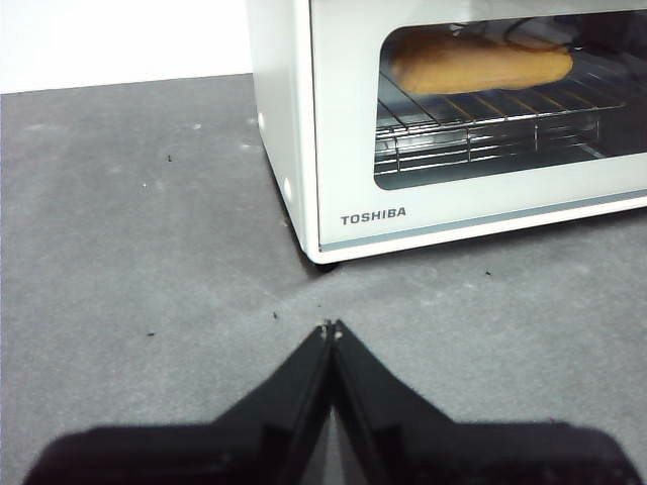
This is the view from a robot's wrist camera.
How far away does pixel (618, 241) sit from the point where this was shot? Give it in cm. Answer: 33.8
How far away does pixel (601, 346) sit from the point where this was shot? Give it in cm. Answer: 26.0
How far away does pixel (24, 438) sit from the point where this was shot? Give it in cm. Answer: 22.1
